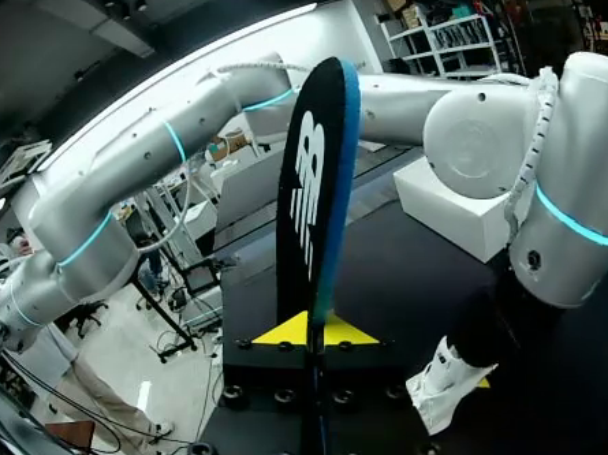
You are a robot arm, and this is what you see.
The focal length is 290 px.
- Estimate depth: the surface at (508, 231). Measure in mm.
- 552 mm or so.
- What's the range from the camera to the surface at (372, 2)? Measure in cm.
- Depth: 385.0 cm.
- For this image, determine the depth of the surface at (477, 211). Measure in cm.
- 52.0 cm.
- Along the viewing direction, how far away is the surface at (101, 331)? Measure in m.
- The surface at (101, 331) sits about 2.835 m away.
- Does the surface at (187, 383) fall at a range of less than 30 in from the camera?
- no
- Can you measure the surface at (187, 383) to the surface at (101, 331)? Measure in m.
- roughly 2.142 m
